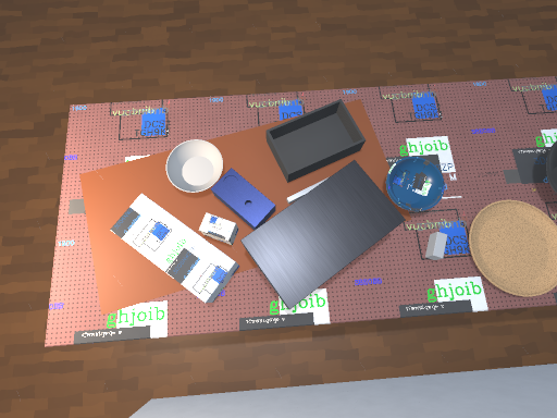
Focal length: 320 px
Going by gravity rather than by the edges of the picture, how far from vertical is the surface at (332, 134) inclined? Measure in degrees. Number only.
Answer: 90
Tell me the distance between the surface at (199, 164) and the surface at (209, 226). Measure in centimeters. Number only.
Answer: 16.5
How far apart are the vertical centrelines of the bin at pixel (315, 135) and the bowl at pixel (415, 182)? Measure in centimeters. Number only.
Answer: 22.9
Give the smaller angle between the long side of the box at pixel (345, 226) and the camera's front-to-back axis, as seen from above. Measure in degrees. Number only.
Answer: 51
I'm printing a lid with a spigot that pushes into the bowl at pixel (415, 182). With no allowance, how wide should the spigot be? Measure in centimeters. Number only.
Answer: 11.0
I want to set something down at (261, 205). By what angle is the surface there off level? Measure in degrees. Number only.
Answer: 0
